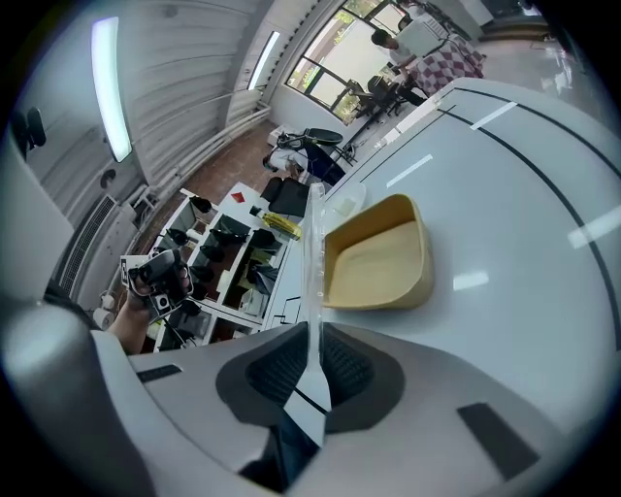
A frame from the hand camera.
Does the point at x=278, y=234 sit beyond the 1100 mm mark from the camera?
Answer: Yep
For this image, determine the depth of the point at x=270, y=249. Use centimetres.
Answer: Along the camera's viewing axis, the point at x=270, y=249 is 211.2 cm out.
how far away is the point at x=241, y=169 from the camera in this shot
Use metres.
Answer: The point at x=241, y=169 sits 2.694 m from the camera.
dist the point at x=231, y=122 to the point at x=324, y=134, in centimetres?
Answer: A straight line from the point at x=231, y=122 to the point at x=324, y=134 would be 286.6 cm long.
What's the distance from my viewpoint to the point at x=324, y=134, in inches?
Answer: Seen from the camera, the point at x=324, y=134 lies at a depth of 62.6 in.
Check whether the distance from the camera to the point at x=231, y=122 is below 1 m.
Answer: Nope
